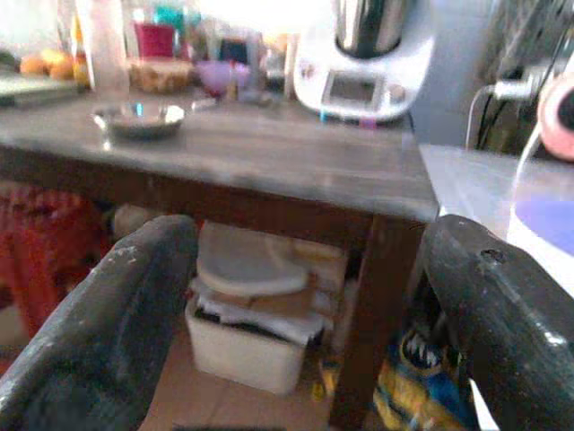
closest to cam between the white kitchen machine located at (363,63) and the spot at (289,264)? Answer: white kitchen machine located at (363,63)
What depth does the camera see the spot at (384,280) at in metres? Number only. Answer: 0.474
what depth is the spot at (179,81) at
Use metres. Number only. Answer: 0.872
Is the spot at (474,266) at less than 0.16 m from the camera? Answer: yes
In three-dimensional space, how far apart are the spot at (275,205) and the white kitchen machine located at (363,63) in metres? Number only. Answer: 0.468
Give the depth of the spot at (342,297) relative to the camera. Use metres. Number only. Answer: 0.943
